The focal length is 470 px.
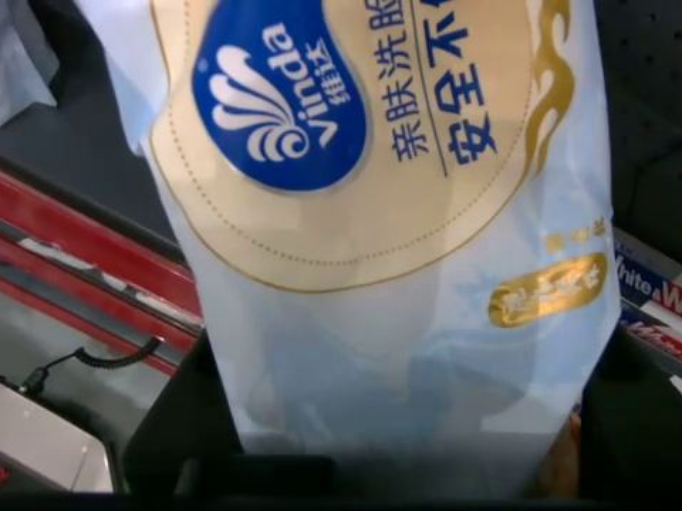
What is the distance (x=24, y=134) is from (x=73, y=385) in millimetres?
936

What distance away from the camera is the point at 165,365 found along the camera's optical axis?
107.3cm

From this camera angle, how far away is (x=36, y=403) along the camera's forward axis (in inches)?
35.11

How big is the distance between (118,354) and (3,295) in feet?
1.02

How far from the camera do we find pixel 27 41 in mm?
283

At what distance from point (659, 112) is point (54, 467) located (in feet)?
3.51

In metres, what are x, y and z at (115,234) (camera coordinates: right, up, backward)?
(-0.144, 0.013, -0.304)

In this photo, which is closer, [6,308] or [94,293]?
[94,293]

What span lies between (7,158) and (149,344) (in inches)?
33.17

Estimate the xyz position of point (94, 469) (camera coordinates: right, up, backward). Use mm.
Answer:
(-458, -399, -884)

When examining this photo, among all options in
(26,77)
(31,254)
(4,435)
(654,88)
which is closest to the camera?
(26,77)

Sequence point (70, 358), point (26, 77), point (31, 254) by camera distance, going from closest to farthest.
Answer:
point (26, 77) → point (31, 254) → point (70, 358)

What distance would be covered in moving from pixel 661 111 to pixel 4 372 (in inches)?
52.04

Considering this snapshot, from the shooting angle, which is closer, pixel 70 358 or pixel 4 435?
pixel 4 435

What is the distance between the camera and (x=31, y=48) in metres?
0.29

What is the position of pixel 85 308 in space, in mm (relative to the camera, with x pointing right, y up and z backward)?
(-579, -122, -1083)

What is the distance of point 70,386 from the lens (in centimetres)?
106.8

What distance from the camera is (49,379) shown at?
106.0cm

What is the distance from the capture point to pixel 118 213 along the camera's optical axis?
30.6 cm

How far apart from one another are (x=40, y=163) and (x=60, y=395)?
950 mm

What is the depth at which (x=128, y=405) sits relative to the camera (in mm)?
1084

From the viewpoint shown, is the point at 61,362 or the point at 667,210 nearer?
the point at 667,210

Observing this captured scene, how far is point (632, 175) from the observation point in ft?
1.45
